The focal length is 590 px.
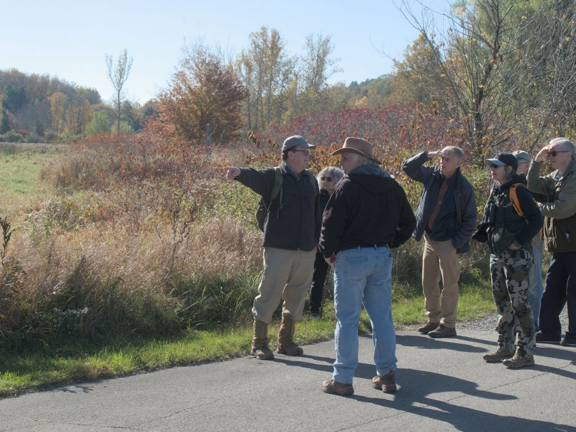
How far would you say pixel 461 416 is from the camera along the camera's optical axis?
437cm

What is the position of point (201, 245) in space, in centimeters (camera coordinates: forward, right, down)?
(849, -123, 42)

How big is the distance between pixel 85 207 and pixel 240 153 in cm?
744

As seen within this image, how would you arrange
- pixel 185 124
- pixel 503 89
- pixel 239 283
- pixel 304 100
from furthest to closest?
1. pixel 304 100
2. pixel 185 124
3. pixel 503 89
4. pixel 239 283

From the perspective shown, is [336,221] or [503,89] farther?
[503,89]

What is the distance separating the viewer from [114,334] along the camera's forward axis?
640cm

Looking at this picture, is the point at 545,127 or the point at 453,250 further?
the point at 545,127

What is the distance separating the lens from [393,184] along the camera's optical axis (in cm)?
485

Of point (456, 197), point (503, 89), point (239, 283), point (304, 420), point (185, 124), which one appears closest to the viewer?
point (304, 420)

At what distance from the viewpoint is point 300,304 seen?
600cm

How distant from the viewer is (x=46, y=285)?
634 cm

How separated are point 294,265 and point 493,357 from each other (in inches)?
83.2

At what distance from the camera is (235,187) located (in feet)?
33.4

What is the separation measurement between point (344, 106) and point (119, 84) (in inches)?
764

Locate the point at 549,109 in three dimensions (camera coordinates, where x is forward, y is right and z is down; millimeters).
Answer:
(12350, 5445, -2214)

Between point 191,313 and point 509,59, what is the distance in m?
8.99

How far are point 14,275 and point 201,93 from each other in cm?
2519

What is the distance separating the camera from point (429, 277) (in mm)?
6879

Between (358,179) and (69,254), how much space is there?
3.88 m

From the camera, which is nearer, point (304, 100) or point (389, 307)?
point (389, 307)

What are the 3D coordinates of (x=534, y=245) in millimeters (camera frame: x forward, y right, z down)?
(6835, 2839, 336)

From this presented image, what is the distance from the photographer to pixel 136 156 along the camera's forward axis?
722 inches

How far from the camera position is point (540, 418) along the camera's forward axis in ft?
14.2
